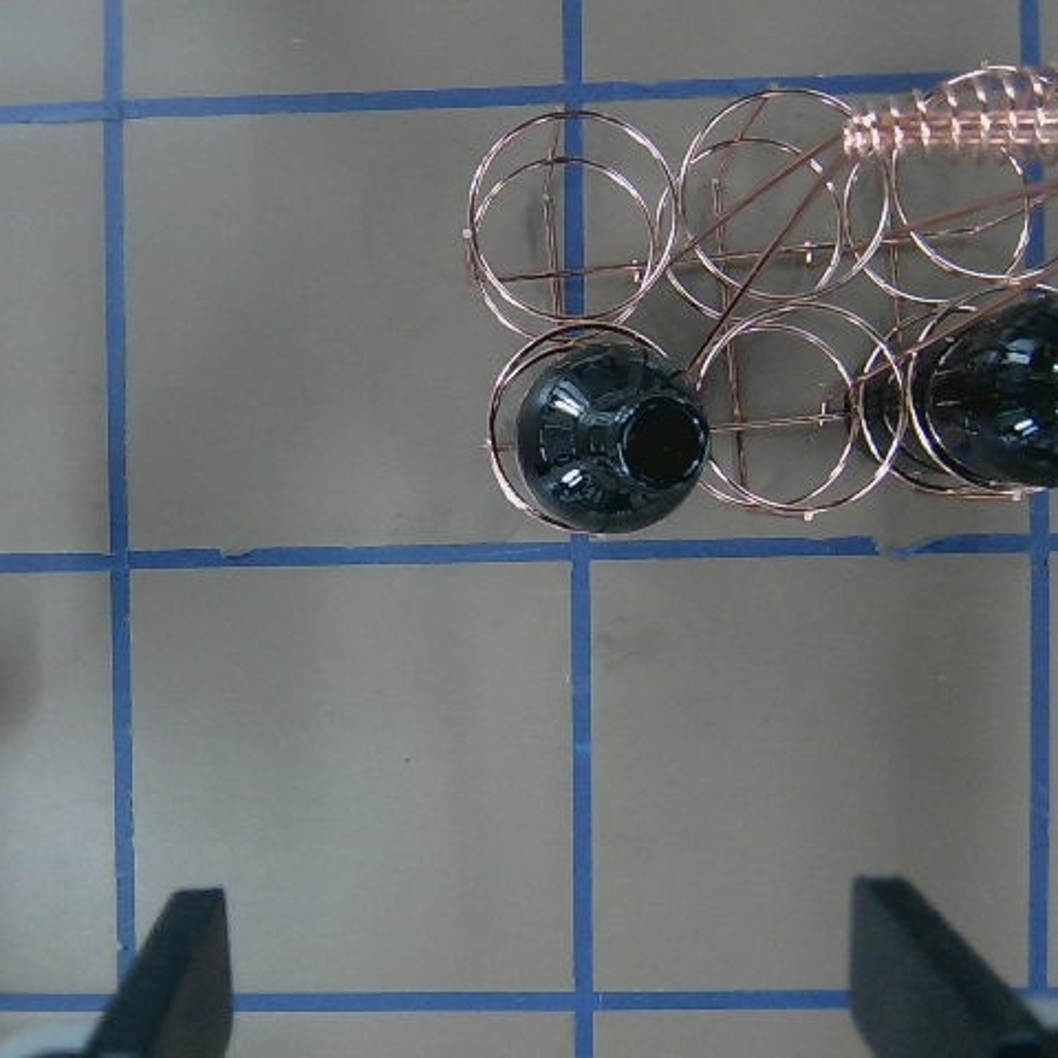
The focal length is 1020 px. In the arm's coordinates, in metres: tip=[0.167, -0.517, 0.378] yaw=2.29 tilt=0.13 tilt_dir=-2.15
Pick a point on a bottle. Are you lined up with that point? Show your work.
Bottle: pixel (611, 435)
Going straight down, the gripper lands at: (510, 664)
Offset right in the image ≈ 0.028 m
Offset up in the image ≈ 0.090 m
Image right, in the arm's axes = (cos(yaw), sin(yaw)) = (cos(2.29), sin(2.29)) = (-0.659, 0.752)
Image up, in the arm's axes = (-sin(yaw), cos(yaw)) = (-0.752, -0.659)
Move = offset right × image right + offset up × image up = 0.028 × (-0.659, 0.752) + 0.090 × (-0.752, -0.659) = (-0.086, -0.038) m
Goal = tip + move = (0.167, -0.517) + (-0.086, -0.038) = (0.081, -0.555) m
Length of the move = √((-0.086)² + (-0.038)²) = 0.094 m
Lined up (within 0.02 m)? 0.094 ≥ 0.02, so no
